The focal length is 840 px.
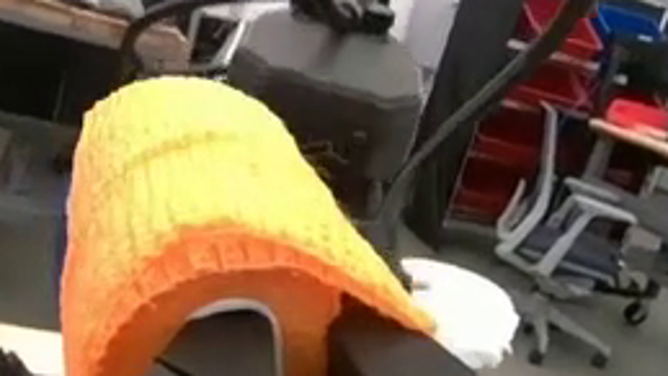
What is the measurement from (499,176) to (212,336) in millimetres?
4524

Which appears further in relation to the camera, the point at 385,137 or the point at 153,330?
the point at 385,137

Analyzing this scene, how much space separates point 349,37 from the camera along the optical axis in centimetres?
26.6

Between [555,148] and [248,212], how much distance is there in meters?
4.013

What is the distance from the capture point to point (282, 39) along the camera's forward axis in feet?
0.833

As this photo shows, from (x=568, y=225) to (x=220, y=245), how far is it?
11.879ft

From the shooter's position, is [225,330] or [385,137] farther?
[385,137]

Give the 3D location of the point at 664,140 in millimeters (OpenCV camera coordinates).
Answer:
(1426, -215, 3895)

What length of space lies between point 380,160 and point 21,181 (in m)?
2.608

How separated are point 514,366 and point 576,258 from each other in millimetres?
578

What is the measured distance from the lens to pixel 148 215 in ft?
0.309

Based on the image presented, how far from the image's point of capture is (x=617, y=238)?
12.711 feet

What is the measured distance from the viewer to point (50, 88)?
3155 mm

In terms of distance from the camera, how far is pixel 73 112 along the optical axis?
316.4 cm

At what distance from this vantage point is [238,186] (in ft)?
0.324

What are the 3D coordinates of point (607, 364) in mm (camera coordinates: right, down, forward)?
(1116, 732, 3697)

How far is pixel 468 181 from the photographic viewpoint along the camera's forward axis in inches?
178.20

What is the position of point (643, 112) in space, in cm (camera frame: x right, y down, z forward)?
(142.8, -36.2, 414.3)

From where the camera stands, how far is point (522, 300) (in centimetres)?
380.9

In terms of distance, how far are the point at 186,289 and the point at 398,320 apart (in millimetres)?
22
